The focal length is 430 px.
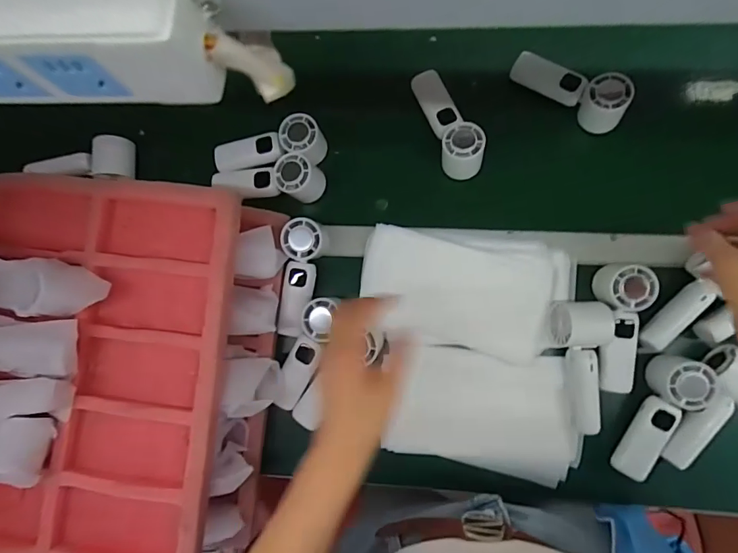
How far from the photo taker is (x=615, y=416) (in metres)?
0.536

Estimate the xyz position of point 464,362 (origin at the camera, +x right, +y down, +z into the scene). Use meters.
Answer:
(0.125, 0.113, 0.570)

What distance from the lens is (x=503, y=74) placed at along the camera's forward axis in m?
0.615

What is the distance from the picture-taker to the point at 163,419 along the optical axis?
0.509 m

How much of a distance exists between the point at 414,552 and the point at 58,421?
0.410 m

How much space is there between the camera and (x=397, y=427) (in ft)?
1.830

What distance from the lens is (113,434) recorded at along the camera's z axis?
49.6 cm

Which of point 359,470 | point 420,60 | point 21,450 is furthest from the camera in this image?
point 420,60

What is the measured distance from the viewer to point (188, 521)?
468 mm

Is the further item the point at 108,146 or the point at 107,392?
the point at 108,146

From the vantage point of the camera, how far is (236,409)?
0.513 m

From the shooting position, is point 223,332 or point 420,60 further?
point 420,60

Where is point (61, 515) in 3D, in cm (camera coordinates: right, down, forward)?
(-34.4, 26.8, 48.7)

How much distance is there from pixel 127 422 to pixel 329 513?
0.291 m

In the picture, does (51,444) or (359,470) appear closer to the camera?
(359,470)

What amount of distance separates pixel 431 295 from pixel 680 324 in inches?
11.56

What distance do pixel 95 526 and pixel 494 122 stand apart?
69.5cm

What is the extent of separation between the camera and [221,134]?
2.040 ft

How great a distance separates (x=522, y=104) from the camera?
0.600m

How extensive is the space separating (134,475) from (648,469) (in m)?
0.597

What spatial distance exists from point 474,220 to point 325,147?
234mm

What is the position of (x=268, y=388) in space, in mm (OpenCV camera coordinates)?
(-126, 141, 546)

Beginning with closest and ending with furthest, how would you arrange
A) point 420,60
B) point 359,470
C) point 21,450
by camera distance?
point 359,470
point 21,450
point 420,60
